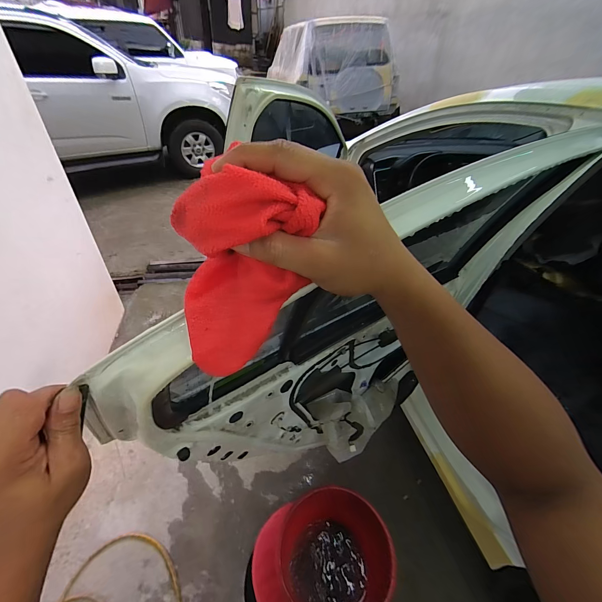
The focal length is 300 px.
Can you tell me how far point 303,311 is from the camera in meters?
0.480

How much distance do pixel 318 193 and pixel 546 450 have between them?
27.6cm

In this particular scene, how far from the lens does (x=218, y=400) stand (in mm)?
449

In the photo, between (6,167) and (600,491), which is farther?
(6,167)

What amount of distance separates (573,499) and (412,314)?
0.191 m

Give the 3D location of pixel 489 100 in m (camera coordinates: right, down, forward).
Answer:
(0.578, -0.615, 0.915)

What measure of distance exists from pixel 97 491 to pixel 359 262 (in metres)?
1.558

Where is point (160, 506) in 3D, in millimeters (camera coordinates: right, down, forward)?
(-589, 862, 1248)

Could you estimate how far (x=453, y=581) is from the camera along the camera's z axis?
44.10 inches

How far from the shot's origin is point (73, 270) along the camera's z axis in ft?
4.839

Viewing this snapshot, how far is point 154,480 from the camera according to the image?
135.5 cm

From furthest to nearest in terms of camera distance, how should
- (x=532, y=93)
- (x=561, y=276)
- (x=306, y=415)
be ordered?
(x=561, y=276)
(x=532, y=93)
(x=306, y=415)

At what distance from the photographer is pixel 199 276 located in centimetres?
23.2

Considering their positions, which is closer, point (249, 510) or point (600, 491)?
point (600, 491)

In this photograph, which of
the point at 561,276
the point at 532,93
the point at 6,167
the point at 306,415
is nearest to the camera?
the point at 306,415

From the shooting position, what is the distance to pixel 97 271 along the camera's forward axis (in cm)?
165.9

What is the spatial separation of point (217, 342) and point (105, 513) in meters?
1.433

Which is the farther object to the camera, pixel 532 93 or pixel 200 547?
pixel 200 547

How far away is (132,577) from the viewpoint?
1.077m

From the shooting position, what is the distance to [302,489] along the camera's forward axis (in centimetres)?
131.4

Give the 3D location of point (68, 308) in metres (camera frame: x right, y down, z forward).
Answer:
(-1.116, 0.034, 1.426)

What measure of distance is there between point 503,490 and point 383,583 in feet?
2.415

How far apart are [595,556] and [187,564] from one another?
138.1 cm
